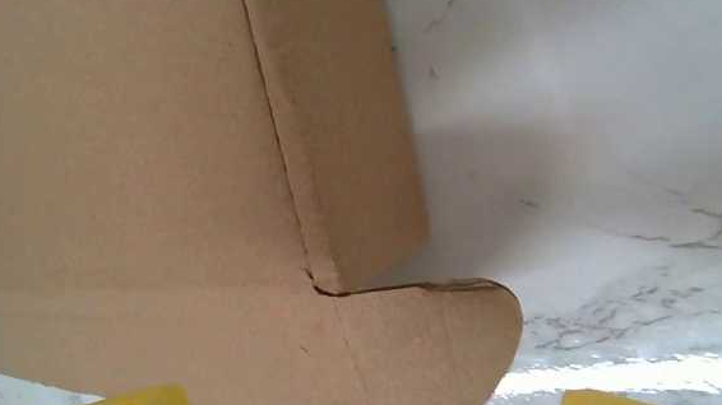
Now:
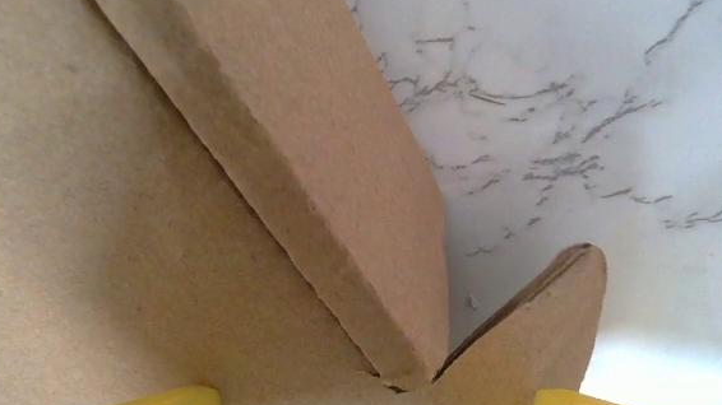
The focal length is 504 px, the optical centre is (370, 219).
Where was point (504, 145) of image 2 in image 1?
out of view
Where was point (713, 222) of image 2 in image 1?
out of view
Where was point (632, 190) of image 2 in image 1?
out of view
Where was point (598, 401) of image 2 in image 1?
on the gripper
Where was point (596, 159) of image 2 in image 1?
out of view
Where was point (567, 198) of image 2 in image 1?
out of view
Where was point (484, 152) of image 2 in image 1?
out of view
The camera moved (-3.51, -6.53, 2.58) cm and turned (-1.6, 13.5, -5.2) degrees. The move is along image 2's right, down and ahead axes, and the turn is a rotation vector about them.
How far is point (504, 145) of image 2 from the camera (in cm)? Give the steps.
Match in image 1: out of view, so can't triangulate
Estimated depth ≈ 10.6 cm
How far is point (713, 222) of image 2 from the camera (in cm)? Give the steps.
Match in image 1: out of view, so can't triangulate
Estimated depth ≈ 9.6 cm
